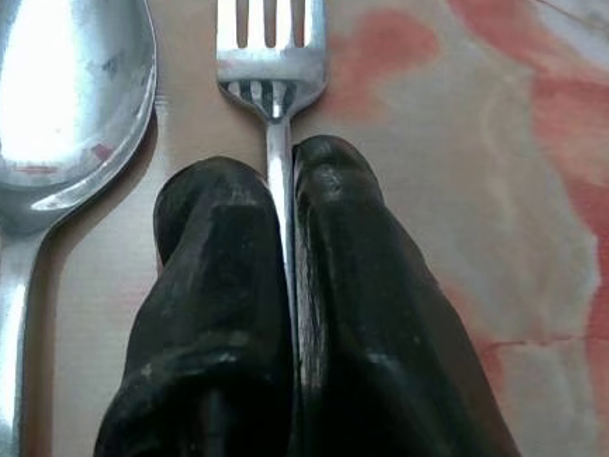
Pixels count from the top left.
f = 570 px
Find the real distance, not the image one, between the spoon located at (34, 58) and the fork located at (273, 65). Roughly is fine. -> ~0.05 m.
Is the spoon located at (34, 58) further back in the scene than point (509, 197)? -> No.
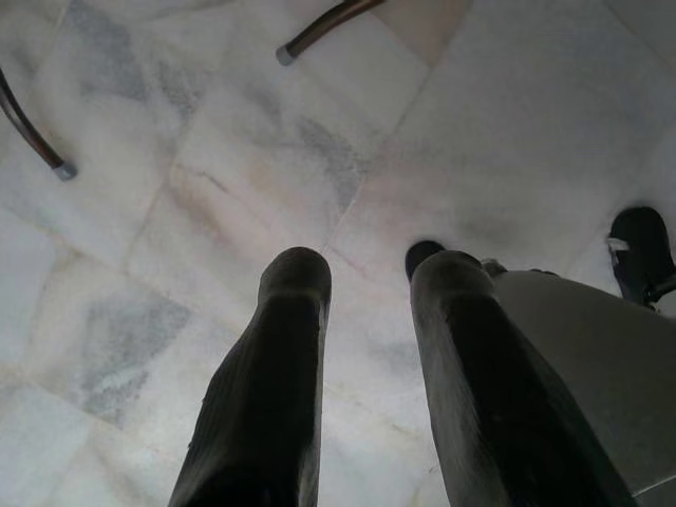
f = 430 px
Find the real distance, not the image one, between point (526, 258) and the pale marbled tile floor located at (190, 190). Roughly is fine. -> ~0.50 m.
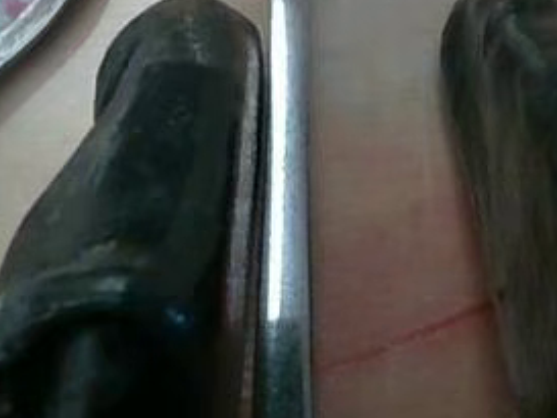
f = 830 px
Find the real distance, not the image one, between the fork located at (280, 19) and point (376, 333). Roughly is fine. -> ~0.04 m.
